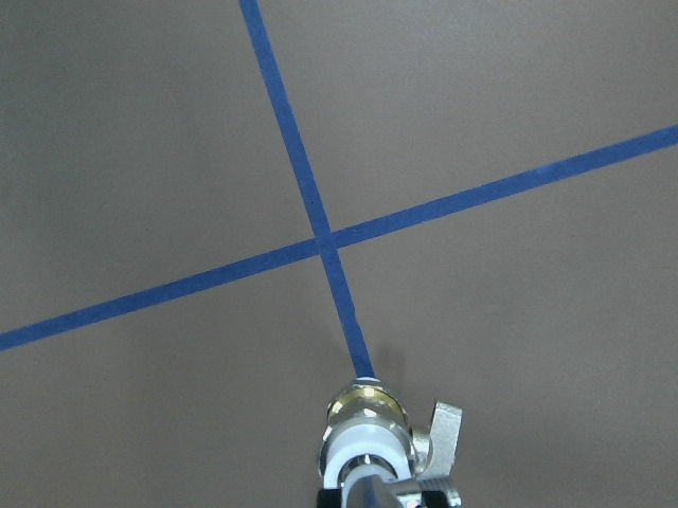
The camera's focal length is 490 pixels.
Give me the range from the camera to the point at [42, 294]. Answer: 300 millimetres
How far does the point at [184, 461] lie from the point of view of this shot? Answer: 290 millimetres
The point at [524, 307] closer than 400 millimetres to the lens? Yes or no? Answer: yes
Tell me the distance between the camera and the point at [272, 370]. Answer: 287 millimetres
Camera distance of the point at [505, 53]? Answer: 279 millimetres
Is the point at [183, 385] less than 200 millimetres from the camera? Yes or no? Answer: no
